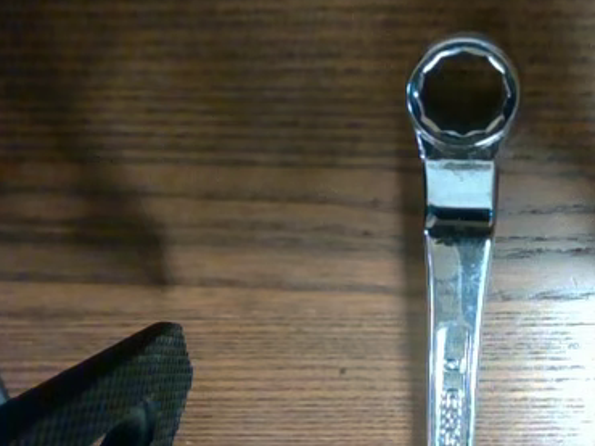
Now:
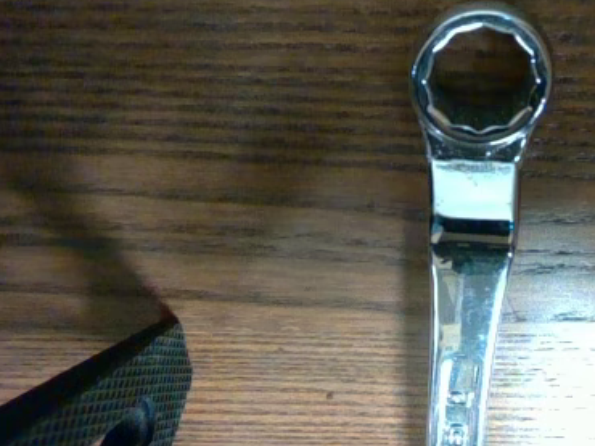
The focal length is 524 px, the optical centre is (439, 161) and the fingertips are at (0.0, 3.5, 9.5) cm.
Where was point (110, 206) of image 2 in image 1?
[156, 207]
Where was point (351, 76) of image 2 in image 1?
[357, 93]
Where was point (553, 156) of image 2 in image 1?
[527, 156]
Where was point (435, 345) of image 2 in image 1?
[432, 318]
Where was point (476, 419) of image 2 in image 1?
[469, 384]
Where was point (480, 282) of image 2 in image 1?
[467, 260]
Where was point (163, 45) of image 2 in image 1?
[204, 72]
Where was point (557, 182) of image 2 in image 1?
[531, 178]
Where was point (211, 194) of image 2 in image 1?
[243, 194]
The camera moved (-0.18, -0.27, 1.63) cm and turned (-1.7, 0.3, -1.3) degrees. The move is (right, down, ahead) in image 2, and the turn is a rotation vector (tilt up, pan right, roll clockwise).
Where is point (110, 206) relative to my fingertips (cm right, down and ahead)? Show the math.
In image 1: (156, 207)
Lens distortion: small
With the camera's turn undone = (156, 207) rotated by (1.7, -0.3, 1.3) degrees = (152, 185)
Disparity in x = 152 - 110 = 42 px
Pixels from centre = 152 - 439 = -287 px
Depth = (focal length * move right - pixels from centre * move ahead) / disparity = (524 * (-0.18) - (-287) * 1.63) / 42 = (-94.32 - (-467.81)) / 42 = 373.49 / 42 = 8.9 cm
Right of the camera = (x - centre x) * depth / focal length = (110 - 439) * 8.9 / 524 = -5.6 cm
Down from the camera = (y - centre y) * depth / focal length = (206 - 161) * 8.9 / 524 = 0.8 cm
From the fingertips = (right, down, depth) - fingertips = (-5.6, 0.8, 8.9) - (0.0, 3.5, 9.5) = (-5.6, -2.7, -0.6) cm
Between the fingers? no
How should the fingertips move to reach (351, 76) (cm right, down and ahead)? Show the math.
In image 1: (357, 93)
Lens distortion: small
With the camera's turn undone = (357, 93) rotated by (1.7, -0.3, 1.3) degrees = (356, 75)
Disparity in x = 356 - 351 = 5 px, too small to triangulate
Estimated depth ~ 7.7 cm
Right of the camera = (x - centre x) * depth / focal length = (351 - 439) * 7.7 / 524 = -1.3 cm
Down from the camera = (y - centre y) * depth / focal length = (76 - 161) * 7.7 / 524 = -1.2 cm
From the fingertips = (right, down, depth) - fingertips = (-1.3, -1.2, 7.7) - (0.0, 3.5, 9.5) = (-1.3, -4.7, -1.8) cm
Between the fingers? no
